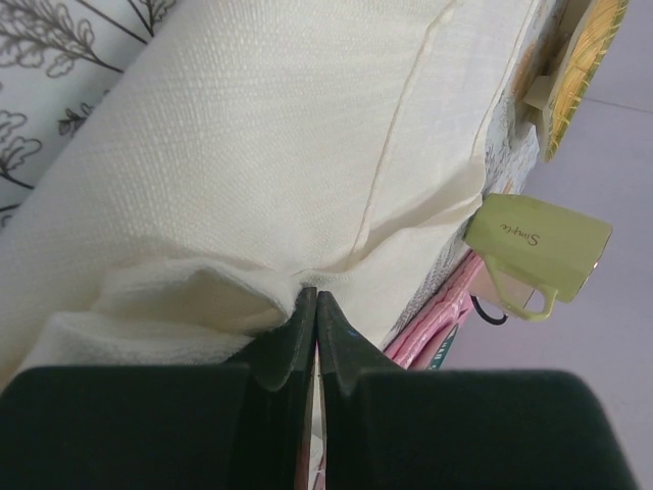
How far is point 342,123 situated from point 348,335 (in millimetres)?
67

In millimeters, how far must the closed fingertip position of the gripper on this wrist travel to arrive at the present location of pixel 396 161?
70

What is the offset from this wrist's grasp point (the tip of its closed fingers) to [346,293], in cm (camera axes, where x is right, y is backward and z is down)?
(1.4, -3.3, 0.2)

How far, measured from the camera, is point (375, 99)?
13.8 cm

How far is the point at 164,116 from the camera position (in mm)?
73

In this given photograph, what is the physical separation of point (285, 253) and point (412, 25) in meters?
0.09

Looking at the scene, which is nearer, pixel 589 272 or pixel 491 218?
pixel 589 272

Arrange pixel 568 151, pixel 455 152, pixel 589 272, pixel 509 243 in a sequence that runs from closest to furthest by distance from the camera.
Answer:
pixel 455 152 → pixel 589 272 → pixel 509 243 → pixel 568 151

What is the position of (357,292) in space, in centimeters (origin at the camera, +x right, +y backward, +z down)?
(1.9, -19.4, 2.1)

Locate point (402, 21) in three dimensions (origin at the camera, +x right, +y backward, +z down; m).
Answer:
(0.028, -0.134, -0.076)

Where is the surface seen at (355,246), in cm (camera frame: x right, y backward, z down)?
(1.6, -17.3, -0.1)

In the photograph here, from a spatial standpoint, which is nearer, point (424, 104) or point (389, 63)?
point (389, 63)

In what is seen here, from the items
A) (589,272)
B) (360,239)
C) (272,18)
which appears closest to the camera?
(272,18)

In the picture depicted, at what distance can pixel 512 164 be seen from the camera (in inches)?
19.04

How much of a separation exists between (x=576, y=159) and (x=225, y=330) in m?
0.84

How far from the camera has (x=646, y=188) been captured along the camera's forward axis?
69.6 centimetres

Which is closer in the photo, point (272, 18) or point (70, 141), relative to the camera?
point (70, 141)

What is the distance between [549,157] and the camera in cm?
43.6

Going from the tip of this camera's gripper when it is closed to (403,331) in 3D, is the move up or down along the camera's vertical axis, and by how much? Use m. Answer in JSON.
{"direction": "down", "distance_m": 0.055}

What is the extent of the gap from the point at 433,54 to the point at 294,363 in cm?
14.3

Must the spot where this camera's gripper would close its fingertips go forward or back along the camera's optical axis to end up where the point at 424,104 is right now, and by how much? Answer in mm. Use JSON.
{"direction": "forward", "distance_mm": 26}

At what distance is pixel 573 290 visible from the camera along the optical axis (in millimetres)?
348

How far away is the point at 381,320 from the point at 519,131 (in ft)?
0.99

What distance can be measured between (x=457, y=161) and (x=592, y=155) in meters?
0.65

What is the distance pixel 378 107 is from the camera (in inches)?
5.59

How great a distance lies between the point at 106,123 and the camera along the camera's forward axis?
0.213ft

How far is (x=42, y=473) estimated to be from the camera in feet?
0.09
